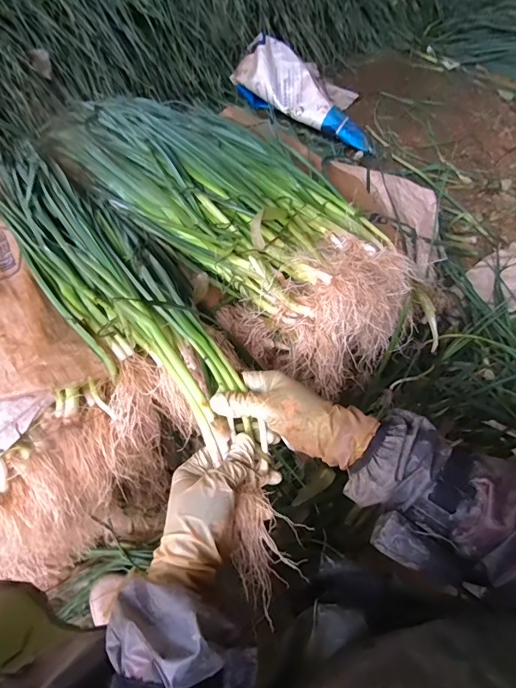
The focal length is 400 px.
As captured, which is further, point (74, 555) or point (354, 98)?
point (354, 98)

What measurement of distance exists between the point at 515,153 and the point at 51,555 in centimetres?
192.4

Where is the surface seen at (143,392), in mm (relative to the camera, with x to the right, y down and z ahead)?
(-140, 60, 485)

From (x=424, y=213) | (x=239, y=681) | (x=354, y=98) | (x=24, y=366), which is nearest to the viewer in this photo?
(x=239, y=681)

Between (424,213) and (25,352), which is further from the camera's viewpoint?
(424,213)

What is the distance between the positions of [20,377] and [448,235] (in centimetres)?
115.8

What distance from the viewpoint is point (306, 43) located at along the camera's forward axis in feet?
5.278

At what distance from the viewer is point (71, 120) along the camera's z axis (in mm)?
782

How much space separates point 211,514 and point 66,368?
0.282 meters

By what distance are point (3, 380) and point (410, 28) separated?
2.496m

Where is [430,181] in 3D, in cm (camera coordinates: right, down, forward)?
(58.7, -55.2, 134.7)

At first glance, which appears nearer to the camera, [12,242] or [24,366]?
[24,366]

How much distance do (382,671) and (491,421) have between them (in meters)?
0.631

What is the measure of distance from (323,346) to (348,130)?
1.161 m

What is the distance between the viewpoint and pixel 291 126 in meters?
1.459

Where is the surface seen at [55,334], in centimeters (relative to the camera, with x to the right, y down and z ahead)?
(-26.4, -1.2, 51.7)

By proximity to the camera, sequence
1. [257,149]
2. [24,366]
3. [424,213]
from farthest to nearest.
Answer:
1. [424,213]
2. [257,149]
3. [24,366]

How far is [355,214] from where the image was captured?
621mm

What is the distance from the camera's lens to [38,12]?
105.5 centimetres

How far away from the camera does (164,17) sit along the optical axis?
3.999 ft

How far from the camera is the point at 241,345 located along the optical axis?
0.525 metres

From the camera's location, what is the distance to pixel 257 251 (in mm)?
544

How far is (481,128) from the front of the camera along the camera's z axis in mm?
1615
